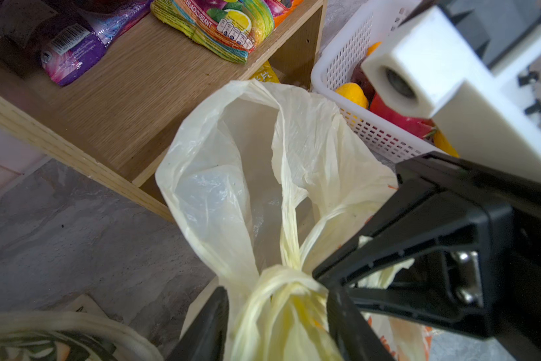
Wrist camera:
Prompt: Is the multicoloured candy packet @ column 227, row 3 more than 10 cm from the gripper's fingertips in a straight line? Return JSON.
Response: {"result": true}

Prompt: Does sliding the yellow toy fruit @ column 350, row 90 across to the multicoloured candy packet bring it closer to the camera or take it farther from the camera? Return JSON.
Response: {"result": "closer"}

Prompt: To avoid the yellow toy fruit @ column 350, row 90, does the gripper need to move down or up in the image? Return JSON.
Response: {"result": "down"}

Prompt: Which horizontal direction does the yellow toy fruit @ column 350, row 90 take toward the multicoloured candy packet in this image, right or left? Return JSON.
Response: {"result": "left"}

